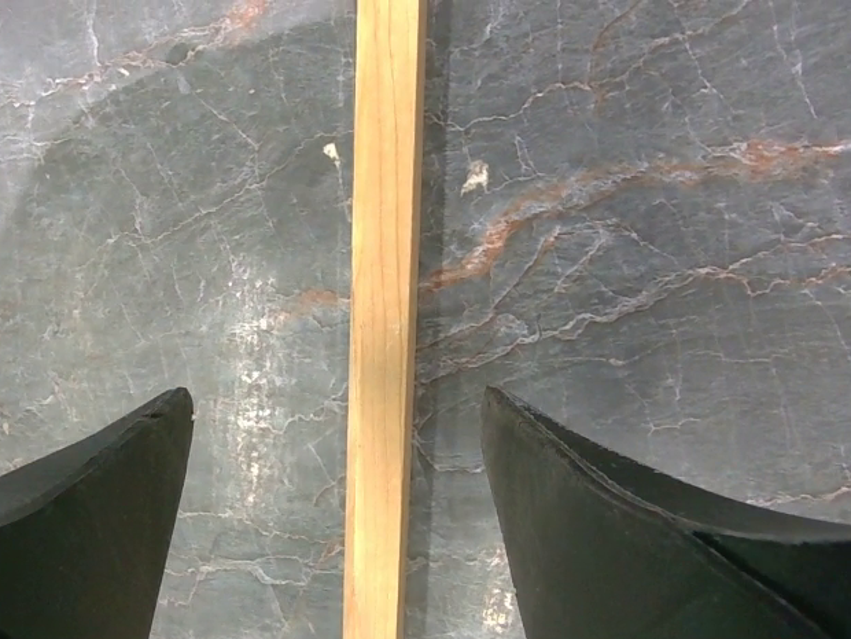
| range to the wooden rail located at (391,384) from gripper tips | 4 centimeters |
